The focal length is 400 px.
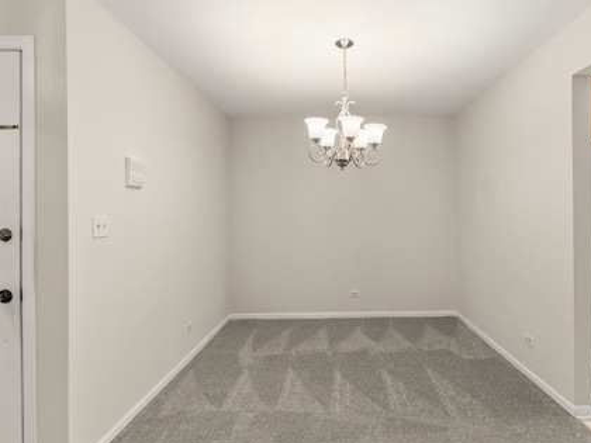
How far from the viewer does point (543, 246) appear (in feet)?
9.69

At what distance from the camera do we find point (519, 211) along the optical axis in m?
3.34

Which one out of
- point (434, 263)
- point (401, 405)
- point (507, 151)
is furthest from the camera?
point (434, 263)

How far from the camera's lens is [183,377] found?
3.62m

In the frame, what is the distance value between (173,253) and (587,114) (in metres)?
3.44

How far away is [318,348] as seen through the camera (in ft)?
13.9

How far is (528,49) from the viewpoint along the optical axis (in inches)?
117

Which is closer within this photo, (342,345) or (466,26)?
(466,26)

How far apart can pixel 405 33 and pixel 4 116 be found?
2.51 m

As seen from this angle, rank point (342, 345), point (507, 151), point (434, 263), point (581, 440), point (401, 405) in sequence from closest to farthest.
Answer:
point (581, 440), point (401, 405), point (507, 151), point (342, 345), point (434, 263)

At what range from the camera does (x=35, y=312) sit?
2.31 meters

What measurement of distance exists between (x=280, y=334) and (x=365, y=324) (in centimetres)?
109

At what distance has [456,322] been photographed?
4964 mm

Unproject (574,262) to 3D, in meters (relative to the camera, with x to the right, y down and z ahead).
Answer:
(1.92, 0.28, 2.56)

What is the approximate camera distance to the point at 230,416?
113 inches

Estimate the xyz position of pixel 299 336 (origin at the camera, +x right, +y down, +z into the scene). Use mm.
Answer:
(60, 1319, 4643)

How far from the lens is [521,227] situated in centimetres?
332

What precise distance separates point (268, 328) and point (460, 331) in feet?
7.66

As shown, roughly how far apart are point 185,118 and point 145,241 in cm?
136

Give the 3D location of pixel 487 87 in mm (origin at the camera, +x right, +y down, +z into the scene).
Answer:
(2026, -1408, 3971)

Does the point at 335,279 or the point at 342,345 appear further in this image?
the point at 335,279

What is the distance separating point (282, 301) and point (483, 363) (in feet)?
8.80

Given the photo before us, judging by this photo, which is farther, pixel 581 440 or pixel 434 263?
pixel 434 263
